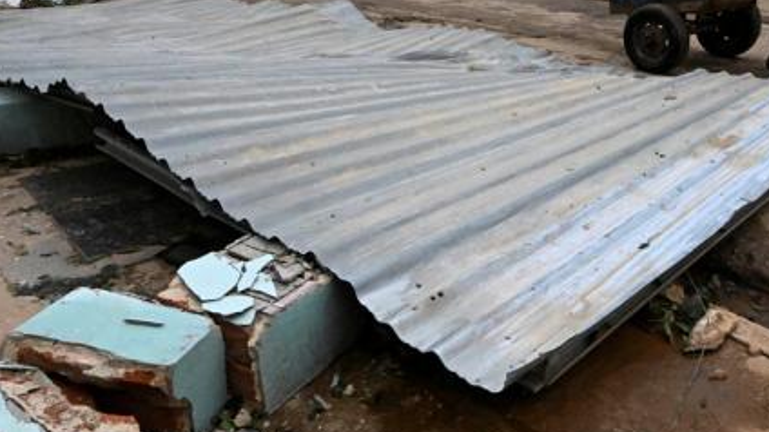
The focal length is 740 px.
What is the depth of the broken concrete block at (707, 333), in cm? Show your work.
Endpoints: (728, 310), (688, 353)
Real size ≈ 24.5 cm
Apparent size = √((728 - 688)² + (353 - 310)²) = 59 px
Depth = focal length × real size / apparent size = 740 × 24.5 / 59 = 307.3 cm
